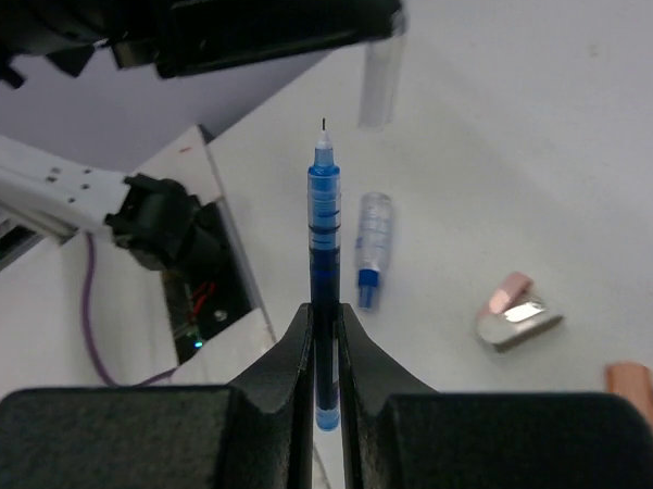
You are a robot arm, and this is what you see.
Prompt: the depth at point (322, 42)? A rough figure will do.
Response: 0.16 meters.

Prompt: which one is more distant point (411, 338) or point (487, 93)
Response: Point (487, 93).

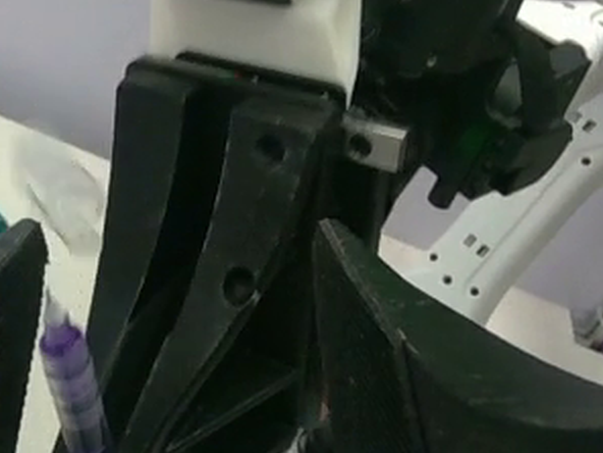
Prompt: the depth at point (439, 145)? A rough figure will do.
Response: 0.32 meters.

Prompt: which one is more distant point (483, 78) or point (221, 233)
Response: Point (483, 78).

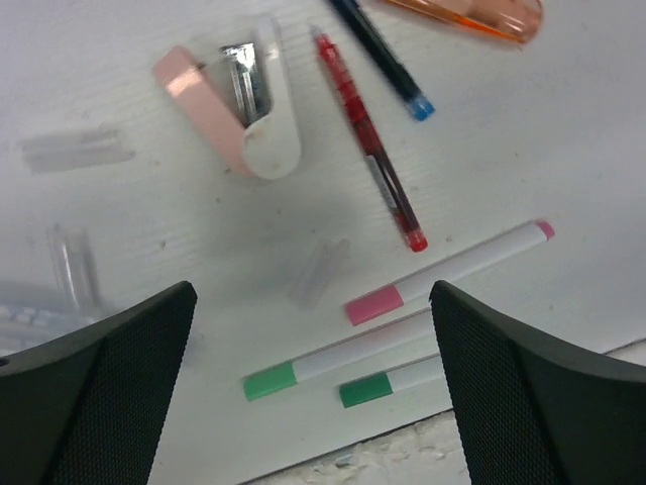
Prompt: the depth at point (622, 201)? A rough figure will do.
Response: 0.23 meters.

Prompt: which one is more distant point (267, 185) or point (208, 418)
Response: Point (208, 418).

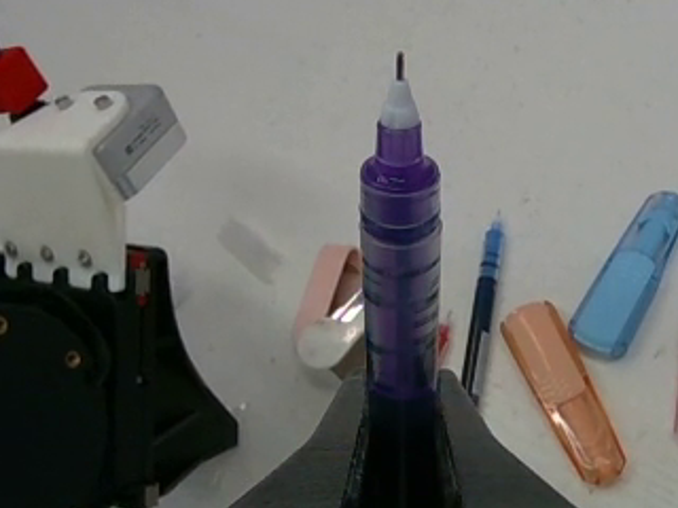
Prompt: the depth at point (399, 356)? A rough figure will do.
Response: 0.11 meters.

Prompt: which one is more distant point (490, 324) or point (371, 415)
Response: Point (490, 324).

